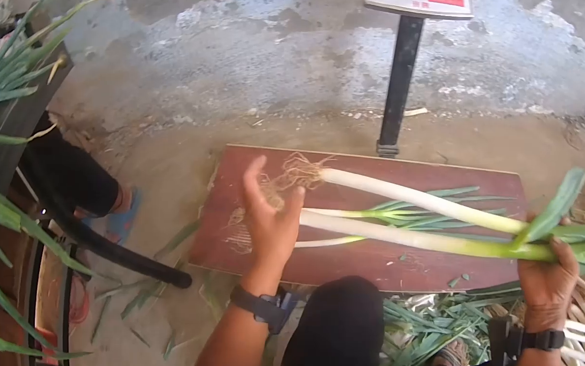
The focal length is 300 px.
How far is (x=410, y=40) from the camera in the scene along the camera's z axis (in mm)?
591

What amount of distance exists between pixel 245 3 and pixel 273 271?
790 millimetres

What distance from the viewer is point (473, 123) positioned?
106.1 centimetres

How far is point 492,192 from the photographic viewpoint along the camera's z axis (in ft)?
2.445

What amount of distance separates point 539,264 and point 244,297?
38.0cm

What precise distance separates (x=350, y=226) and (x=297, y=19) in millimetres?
703

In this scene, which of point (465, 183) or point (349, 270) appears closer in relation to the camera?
point (349, 270)

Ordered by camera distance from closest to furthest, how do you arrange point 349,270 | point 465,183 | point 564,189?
point 564,189 < point 349,270 < point 465,183

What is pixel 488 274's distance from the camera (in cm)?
64.7

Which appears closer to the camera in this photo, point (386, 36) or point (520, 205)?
point (520, 205)

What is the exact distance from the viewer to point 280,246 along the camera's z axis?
1.161 ft

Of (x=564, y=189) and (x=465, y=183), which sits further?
(x=465, y=183)

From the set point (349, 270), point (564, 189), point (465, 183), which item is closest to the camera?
point (564, 189)

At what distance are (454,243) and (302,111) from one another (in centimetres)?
91.8

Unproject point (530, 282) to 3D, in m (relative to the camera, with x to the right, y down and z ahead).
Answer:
(0.286, 0.133, 0.270)

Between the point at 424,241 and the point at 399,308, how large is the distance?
1.408 ft

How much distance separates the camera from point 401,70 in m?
0.667

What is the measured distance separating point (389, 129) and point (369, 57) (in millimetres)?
284

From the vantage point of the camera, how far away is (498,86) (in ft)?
3.085

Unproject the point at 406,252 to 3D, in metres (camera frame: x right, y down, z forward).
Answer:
(0.280, 0.179, 0.698)

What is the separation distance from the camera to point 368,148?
1.003m

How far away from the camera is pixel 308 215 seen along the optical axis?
17.35 inches

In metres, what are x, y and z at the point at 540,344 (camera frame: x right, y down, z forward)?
(0.273, 0.203, 0.221)
